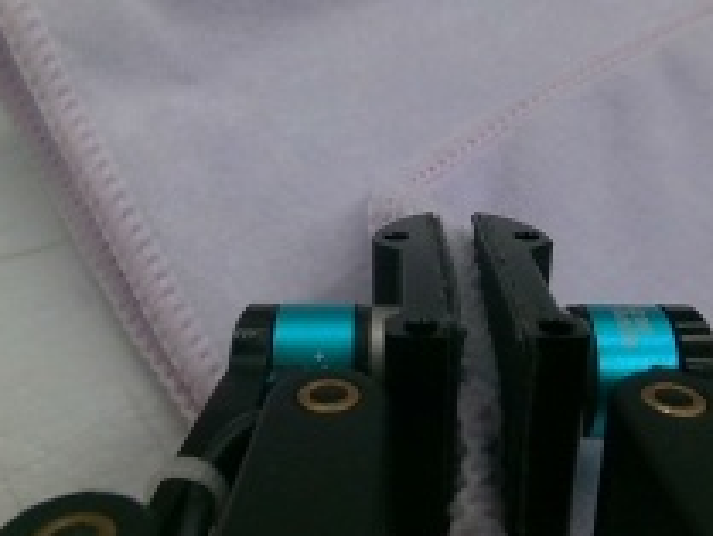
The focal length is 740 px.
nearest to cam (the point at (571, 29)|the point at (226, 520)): point at (226, 520)
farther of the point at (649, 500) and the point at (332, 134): point at (332, 134)
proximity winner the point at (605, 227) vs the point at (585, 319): point at (585, 319)
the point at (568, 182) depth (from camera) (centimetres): 15
